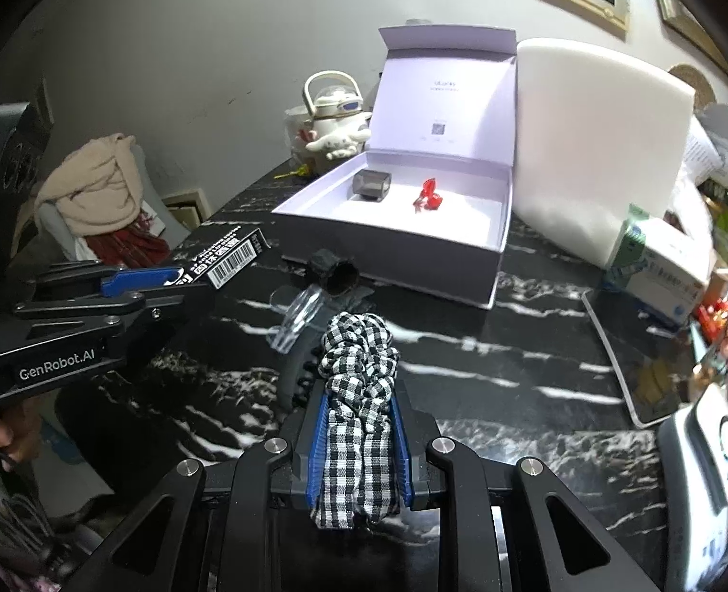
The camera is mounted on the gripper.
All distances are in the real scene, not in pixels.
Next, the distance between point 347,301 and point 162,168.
112.0 cm
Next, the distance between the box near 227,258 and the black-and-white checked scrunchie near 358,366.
10.0 cm
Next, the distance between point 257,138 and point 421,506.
89.3 cm
